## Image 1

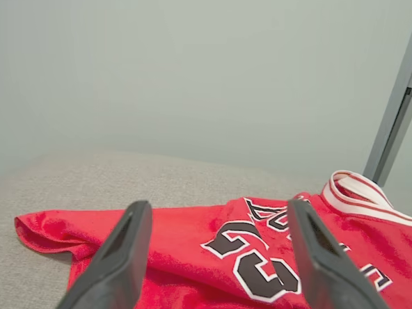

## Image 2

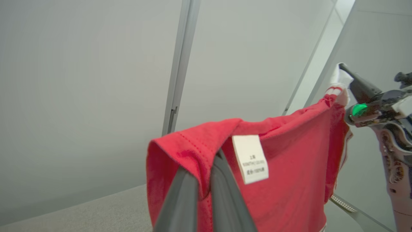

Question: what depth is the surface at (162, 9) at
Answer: 0.494 m.

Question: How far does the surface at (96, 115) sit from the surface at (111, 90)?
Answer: 0.097 m.

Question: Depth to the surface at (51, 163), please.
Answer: 0.483 m.

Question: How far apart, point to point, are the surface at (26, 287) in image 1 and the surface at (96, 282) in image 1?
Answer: 0.240 m.

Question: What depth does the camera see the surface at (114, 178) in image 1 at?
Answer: 0.459 m.

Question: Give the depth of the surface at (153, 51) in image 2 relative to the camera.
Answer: 0.540 m.

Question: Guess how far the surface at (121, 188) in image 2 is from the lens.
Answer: 0.699 m.

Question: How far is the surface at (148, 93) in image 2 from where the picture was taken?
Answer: 0.597 m.

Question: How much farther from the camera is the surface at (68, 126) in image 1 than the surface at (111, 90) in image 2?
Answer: 0.355 m.

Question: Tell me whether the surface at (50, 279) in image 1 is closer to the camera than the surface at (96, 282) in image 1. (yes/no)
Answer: No.

